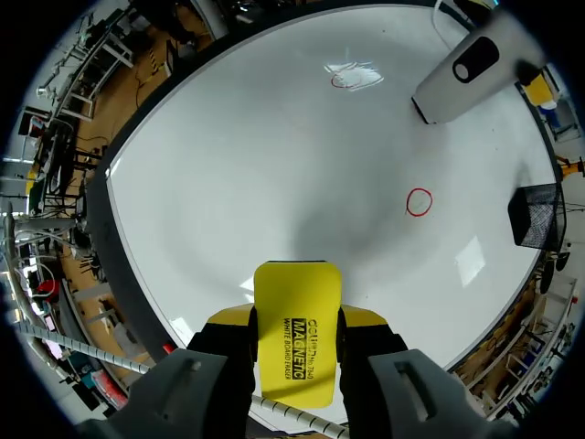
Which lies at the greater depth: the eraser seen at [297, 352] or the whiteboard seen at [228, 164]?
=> whiteboard
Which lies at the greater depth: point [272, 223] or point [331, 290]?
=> point [272, 223]
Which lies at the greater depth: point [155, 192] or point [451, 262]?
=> point [155, 192]
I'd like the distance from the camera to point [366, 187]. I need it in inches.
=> 6.8
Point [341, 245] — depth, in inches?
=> 6.9
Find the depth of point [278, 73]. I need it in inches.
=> 6.9
